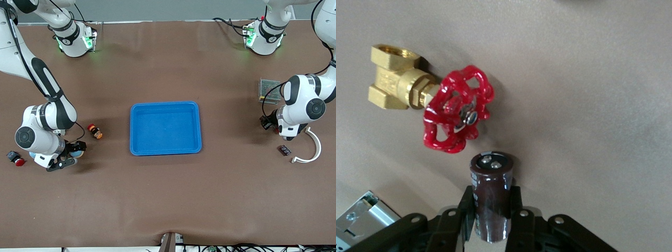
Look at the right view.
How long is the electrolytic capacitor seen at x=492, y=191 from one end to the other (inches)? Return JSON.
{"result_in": 2.6}
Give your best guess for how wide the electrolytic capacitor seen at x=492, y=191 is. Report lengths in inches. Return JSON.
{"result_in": 1.0}
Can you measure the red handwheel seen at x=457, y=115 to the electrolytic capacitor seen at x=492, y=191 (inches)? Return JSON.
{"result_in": 2.2}
